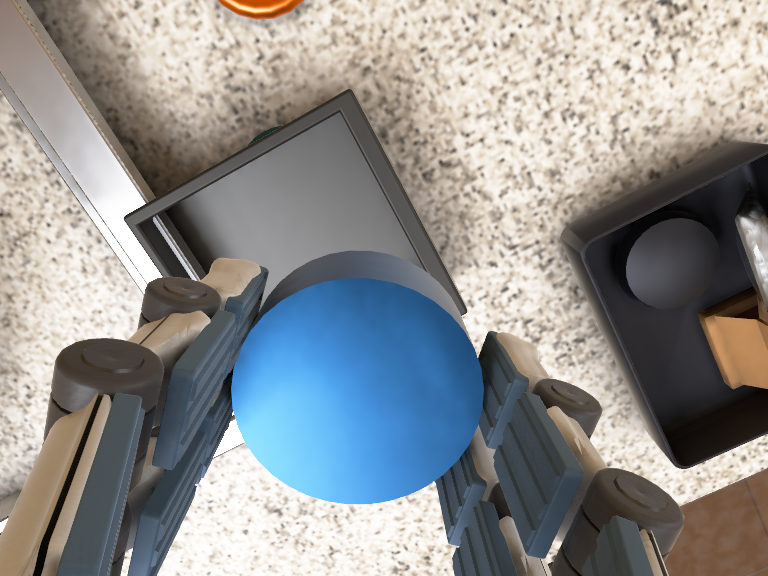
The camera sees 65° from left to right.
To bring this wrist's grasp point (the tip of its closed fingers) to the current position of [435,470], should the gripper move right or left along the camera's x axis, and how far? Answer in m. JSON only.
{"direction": "right", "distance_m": 0.020}

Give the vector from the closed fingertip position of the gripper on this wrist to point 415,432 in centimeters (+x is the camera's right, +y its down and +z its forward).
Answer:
(1.5, 0.5, 0.2)

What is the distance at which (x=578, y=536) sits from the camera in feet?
0.328

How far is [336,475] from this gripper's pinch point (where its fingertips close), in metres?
0.018

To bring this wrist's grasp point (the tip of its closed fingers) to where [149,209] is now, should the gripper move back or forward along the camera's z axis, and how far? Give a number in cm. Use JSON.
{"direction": "forward", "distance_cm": 18.1}

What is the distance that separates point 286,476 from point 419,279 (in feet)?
0.194

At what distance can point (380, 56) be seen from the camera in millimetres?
367

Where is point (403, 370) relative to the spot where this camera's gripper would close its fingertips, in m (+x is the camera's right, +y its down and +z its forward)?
(0.012, -0.011, -0.003)

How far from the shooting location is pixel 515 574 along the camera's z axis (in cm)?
11.6

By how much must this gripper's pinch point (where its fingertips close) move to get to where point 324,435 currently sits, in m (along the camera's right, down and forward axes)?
(-0.007, 0.006, 0.002)

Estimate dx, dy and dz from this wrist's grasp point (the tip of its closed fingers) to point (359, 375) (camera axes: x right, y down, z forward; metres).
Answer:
(0.001, -0.010, -0.003)

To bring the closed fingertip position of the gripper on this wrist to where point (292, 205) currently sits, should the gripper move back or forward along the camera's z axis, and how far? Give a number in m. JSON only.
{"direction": "forward", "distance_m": 0.224}

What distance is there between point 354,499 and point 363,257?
0.061m

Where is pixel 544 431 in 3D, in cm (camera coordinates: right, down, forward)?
(3.0, 2.7, 11.3)

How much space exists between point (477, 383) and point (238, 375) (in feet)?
0.185

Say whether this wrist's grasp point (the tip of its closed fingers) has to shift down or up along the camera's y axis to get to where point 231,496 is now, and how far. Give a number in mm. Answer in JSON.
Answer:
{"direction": "down", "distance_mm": 128}

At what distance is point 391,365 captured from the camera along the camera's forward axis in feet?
0.467

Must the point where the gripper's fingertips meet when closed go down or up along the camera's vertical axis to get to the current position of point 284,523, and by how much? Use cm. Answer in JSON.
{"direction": "down", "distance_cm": 15.1}

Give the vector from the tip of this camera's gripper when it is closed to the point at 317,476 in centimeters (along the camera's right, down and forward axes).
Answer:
(-0.9, 1.7, 0.6)

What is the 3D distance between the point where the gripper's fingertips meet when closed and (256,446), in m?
0.025
